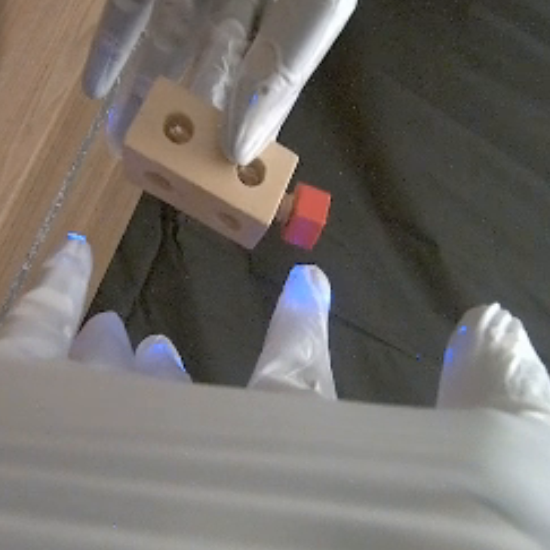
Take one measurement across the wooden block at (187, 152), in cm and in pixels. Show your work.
True size: about 6.5 cm
Endpoints: (131, 119), (277, 206)
Apparent size = sqrt((277 - 131)^2 + (206 - 119)^2) = 170 px
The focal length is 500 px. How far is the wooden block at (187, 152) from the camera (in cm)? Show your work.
Distance from the camera = focal length * true size / apparent size = 500 * 6.5 / 170 = 19.1 cm
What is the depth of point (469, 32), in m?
0.903
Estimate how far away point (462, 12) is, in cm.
91.1
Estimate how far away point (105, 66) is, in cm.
25.6
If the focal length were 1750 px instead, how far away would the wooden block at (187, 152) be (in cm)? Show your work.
Distance from the camera = focal length * true size / apparent size = 1750 * 6.5 / 170 = 66.9 cm
